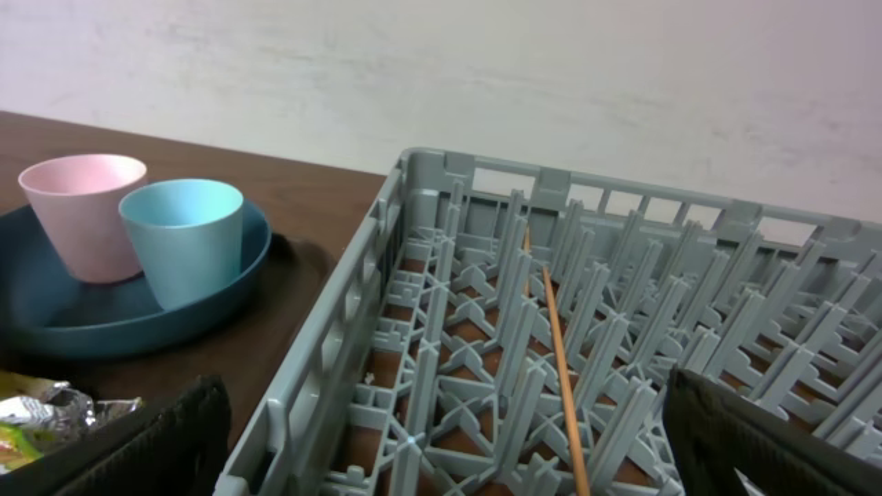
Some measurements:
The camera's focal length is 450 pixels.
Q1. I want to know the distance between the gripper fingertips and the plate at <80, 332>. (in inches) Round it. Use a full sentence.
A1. Right now, the plate at <80, 332> is 10 in from the gripper tips.

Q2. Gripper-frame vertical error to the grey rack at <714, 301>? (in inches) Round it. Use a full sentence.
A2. In the end effector's frame, the vertical correction needed to align with the grey rack at <714, 301> is 6 in down.

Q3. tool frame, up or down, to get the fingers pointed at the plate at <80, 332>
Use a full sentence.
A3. In the gripper frame, the vertical direction toward the plate at <80, 332> is down.

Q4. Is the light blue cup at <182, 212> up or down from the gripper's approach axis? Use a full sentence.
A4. In the end effector's frame, the vertical direction toward the light blue cup at <182, 212> is down.

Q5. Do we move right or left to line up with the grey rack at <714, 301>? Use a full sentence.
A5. With the gripper as reference, the grey rack at <714, 301> sits to the right.

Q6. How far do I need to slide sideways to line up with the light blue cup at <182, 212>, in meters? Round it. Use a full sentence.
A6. The lateral offset of the light blue cup at <182, 212> from the gripper fingertips is 0.19 m to the left.

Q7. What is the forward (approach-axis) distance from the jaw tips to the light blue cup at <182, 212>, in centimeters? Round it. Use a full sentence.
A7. Along the tool axis, the light blue cup at <182, 212> sits beyond the tool tip by 24 cm.

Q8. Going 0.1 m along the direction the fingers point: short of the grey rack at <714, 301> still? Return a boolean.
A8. True

